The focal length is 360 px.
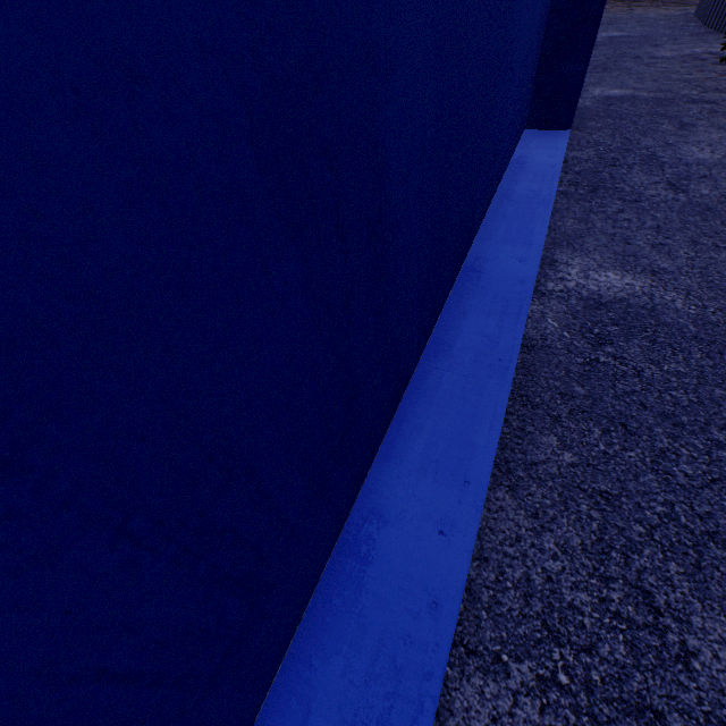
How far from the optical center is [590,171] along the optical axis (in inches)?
140

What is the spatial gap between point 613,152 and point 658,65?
3997 millimetres

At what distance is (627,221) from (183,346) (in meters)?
3.53

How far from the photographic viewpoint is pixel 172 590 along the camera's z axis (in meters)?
0.63

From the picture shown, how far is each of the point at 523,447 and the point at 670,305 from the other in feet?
4.77

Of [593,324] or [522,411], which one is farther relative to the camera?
[593,324]

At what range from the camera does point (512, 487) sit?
5.19 feet

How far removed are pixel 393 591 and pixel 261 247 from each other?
1.28 meters

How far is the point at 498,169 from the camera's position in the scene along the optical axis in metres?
3.13

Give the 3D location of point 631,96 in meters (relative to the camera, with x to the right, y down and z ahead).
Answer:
(3.66, -3.63, 4.96)

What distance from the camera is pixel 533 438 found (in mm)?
1725

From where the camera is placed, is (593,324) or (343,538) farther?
(593,324)

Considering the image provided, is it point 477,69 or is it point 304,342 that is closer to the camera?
point 304,342

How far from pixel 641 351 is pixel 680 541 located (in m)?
1.03

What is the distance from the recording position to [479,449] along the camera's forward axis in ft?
5.46

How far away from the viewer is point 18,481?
14.8 inches

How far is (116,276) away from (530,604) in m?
1.57

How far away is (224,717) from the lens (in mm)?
928

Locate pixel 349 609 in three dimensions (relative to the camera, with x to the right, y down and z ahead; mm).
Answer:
(-47, 885, 1303)

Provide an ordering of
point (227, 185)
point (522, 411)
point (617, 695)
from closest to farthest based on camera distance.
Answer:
point (227, 185), point (617, 695), point (522, 411)

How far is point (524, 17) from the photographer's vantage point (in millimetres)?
2475

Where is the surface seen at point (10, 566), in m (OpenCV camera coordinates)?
(-0.38, 0.22, 0.39)

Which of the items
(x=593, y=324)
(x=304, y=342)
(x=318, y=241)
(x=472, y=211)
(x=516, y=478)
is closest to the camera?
(x=318, y=241)
